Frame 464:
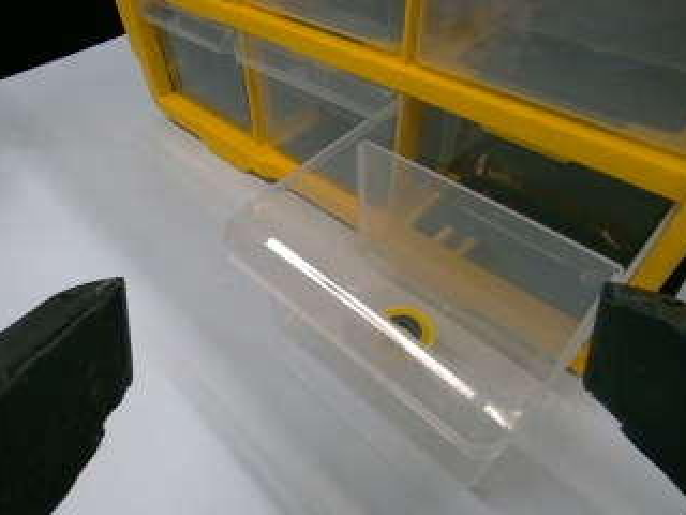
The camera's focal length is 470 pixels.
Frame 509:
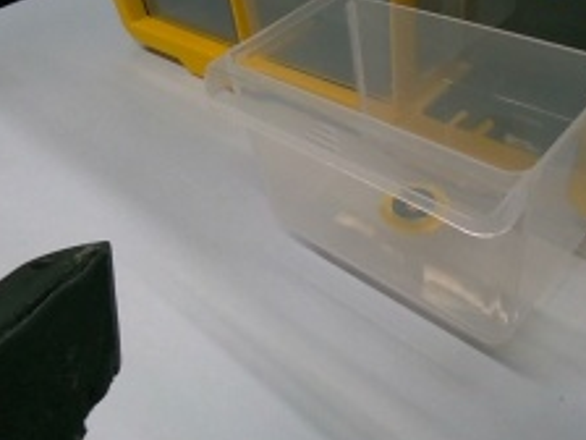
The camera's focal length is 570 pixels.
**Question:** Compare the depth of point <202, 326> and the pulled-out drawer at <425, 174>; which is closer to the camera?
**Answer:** The pulled-out drawer at <425, 174>

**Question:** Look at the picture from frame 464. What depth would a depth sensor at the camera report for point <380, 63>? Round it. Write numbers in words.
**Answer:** Nine inches

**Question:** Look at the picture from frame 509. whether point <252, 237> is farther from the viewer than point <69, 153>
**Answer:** No

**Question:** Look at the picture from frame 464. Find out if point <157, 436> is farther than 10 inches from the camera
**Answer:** No

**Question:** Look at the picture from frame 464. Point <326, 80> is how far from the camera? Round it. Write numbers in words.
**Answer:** Ten inches

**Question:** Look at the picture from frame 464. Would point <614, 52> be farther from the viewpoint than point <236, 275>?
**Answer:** No

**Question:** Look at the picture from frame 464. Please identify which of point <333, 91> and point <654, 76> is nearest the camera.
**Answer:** Point <654, 76>

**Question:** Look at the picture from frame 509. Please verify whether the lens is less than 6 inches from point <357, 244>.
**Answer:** No

